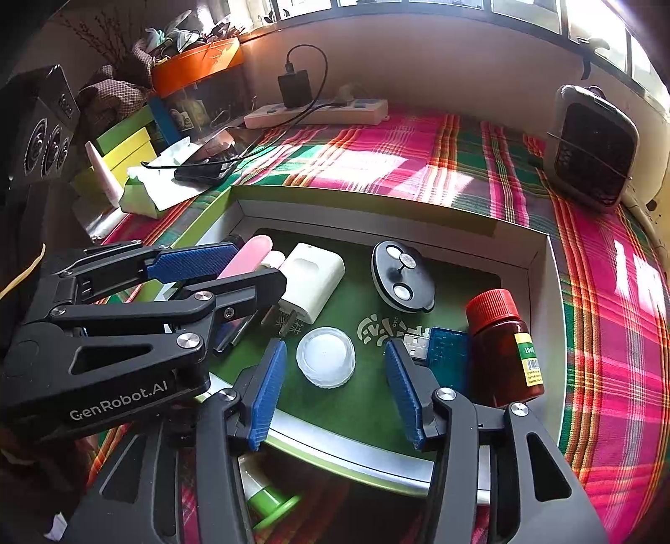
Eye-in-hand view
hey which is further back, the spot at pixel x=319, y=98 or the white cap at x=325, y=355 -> The spot at pixel x=319, y=98
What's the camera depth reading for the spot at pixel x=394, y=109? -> 0.374 m
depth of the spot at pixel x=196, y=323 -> 0.080 m
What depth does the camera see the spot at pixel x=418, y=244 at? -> 0.167 m
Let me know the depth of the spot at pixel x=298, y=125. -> 0.368 m
